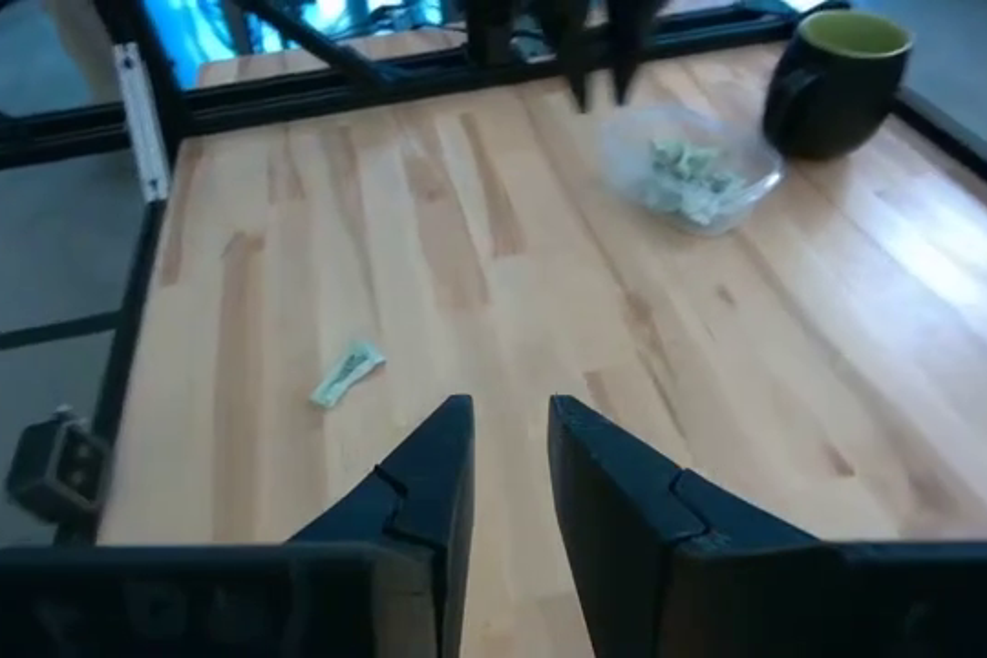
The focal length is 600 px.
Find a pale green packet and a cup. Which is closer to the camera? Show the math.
Pale green packet: at (362, 359), depth ≈ 42.6 cm
Cup: at (838, 79), depth ≈ 47.8 cm
Compare the depths: 42.6 < 47.8
Closer: pale green packet
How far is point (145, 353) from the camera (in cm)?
44.9
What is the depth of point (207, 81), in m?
0.72
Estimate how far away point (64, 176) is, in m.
2.17
